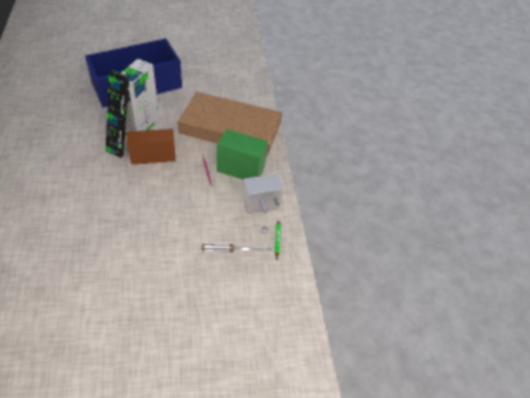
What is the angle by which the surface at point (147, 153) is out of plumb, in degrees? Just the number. 0
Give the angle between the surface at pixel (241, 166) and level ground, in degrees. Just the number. 90
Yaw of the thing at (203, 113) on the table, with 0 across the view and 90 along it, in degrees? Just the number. 16
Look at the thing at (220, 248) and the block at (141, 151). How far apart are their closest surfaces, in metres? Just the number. 0.251
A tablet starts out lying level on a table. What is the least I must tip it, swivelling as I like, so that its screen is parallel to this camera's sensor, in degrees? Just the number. 40
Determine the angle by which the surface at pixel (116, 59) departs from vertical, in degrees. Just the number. 1
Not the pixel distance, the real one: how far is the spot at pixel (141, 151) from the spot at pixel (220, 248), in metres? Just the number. 0.306
